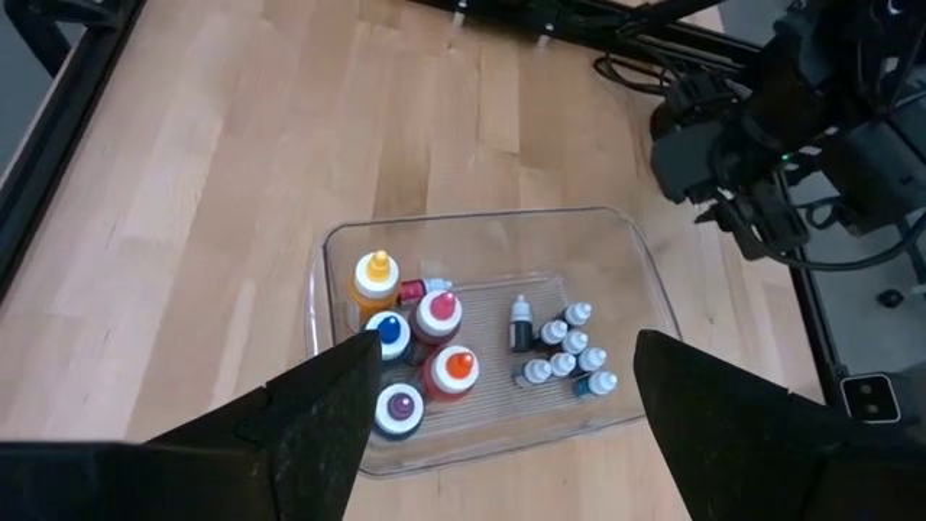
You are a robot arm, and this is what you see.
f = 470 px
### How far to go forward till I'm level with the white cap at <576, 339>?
24.4 cm

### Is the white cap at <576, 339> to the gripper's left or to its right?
right

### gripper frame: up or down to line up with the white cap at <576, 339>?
down

